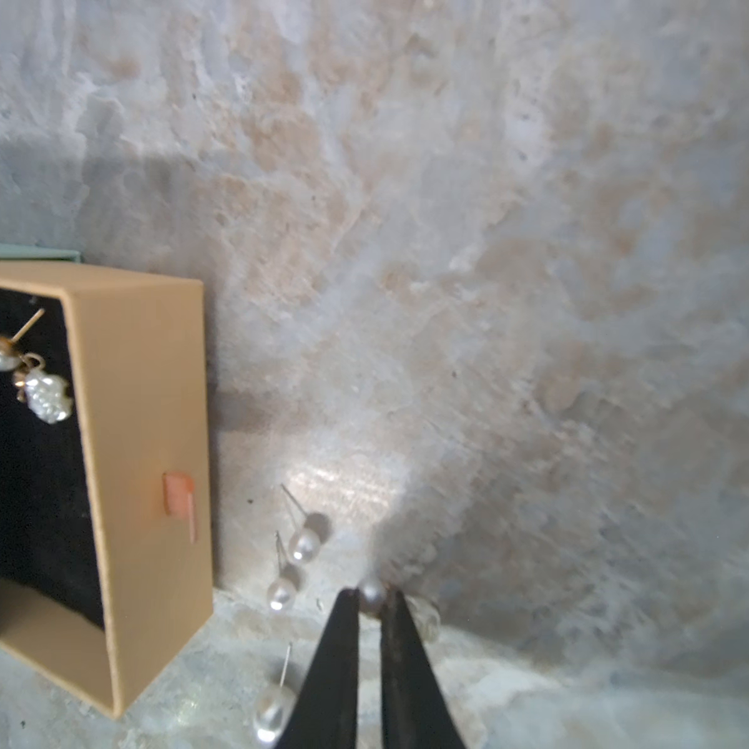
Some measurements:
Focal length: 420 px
Could you work out the full three-part move from my fingertips to the mint jewelry box @ (x=28, y=528) (millimeters)?
left: 95; up: 1; forward: 22
